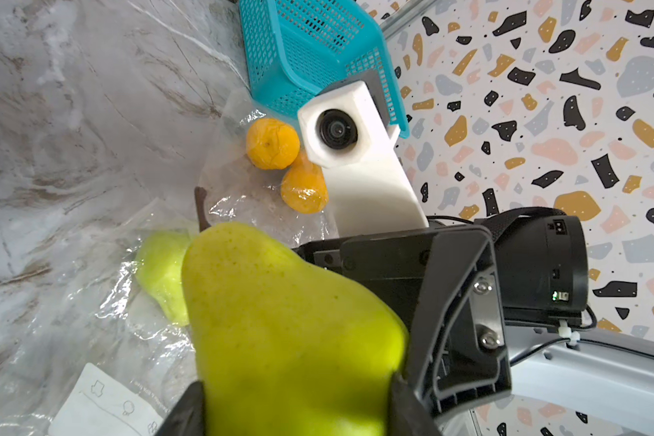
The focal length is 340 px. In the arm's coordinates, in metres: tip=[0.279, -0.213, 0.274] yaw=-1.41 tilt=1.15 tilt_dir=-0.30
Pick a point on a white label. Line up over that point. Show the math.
White label: pixel (105, 414)
Spot straight below the gripper: (299, 397)
Offset right in the picture ≈ 0.036 m (measured parallel to the ground, though from here the point appears left of the landing spot)
Offset up in the picture ≈ -0.010 m
Picture right, in the arm's axes = (cos(yaw), sin(yaw)) = (cos(-1.41), sin(-1.41)) = (0.160, -0.987)
Picture up, in the arm's axes = (-sin(yaw), cos(yaw)) = (0.987, 0.160)
Move = offset right × picture right + offset up × picture up = 0.036 × (0.160, -0.987) + (-0.010) × (0.987, 0.160) = (-0.004, -0.037) m
Goal = tip + move = (0.279, -0.213) + (-0.004, -0.037) = (0.275, -0.250) m
Distance to move = √((-0.004)² + (-0.037)²) = 0.037 m
Lined up before moving (within 0.02 m)? 0.037 ≥ 0.02, so no
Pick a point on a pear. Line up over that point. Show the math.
Pear: pixel (291, 352)
Spot straight below the gripper: (299, 397)
Offset right in the picture ≈ -0.008 m
Offset up in the picture ≈ 0.010 m
Picture right, in the arm's axes = (cos(yaw), sin(yaw)) = (cos(-1.41), sin(-1.41)) = (0.160, -0.987)
Picture up, in the arm's axes = (-sin(yaw), cos(yaw)) = (0.987, 0.160)
Move = offset right × picture right + offset up × picture up = -0.008 × (0.160, -0.987) + 0.010 × (0.987, 0.160) = (0.009, 0.009) m
Goal = tip + move = (0.279, -0.213) + (0.009, 0.009) = (0.288, -0.204) m
Distance to move = √(0.009² + 0.009²) = 0.013 m
Lined up before moving (within 0.02 m)? 0.013 < 0.02, so yes
